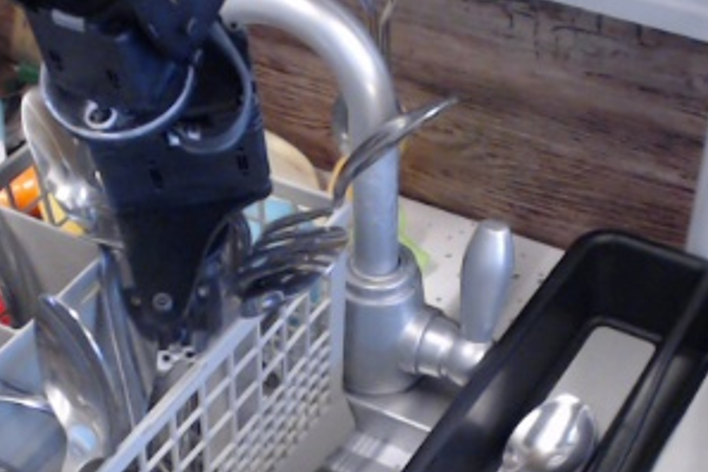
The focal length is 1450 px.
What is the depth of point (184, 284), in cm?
40.6
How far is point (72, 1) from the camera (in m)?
0.347
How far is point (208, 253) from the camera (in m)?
0.428
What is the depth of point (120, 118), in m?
0.374
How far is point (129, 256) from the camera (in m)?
0.410
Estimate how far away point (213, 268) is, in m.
0.427
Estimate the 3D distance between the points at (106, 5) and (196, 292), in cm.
10.2
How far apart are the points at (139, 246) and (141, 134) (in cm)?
4.5
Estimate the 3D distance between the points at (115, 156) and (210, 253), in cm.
5.0
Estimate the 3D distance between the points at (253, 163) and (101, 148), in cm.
4.3
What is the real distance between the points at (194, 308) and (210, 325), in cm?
3.1
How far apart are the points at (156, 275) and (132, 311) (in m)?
0.028
